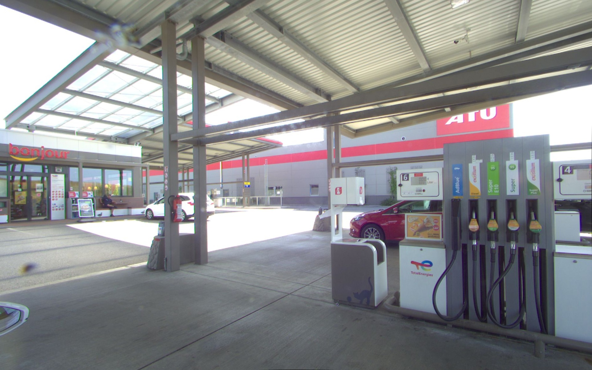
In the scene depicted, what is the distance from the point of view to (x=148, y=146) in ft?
90.5

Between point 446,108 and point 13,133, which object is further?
point 13,133

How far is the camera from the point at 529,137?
9.80 ft

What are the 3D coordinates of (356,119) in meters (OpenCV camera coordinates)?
(0.89, -1.01, 4.46)

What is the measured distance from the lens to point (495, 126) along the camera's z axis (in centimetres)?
2546

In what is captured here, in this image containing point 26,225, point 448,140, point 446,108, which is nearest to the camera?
point 446,108

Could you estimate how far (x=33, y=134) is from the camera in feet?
50.8

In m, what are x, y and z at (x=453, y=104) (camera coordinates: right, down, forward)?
(1.97, -1.04, 3.80)

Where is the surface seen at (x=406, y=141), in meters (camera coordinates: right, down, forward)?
(10.68, -4.64, 29.42)

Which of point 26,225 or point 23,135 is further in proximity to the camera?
point 23,135

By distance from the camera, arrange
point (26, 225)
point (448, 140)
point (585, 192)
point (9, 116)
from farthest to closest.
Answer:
point (448, 140) → point (9, 116) → point (26, 225) → point (585, 192)

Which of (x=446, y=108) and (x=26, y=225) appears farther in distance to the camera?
(x=26, y=225)

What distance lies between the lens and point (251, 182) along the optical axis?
40.1 metres

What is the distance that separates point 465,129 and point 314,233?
72.7ft

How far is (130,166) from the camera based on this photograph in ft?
64.3

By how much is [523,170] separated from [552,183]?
26cm

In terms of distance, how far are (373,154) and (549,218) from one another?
1147 inches

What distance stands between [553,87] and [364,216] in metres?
5.64

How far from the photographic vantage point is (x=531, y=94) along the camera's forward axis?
3.47 metres

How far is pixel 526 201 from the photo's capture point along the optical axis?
298 cm

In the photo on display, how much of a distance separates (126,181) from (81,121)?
8.92 meters

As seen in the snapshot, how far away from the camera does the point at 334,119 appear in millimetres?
4674

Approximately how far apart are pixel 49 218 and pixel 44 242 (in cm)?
838
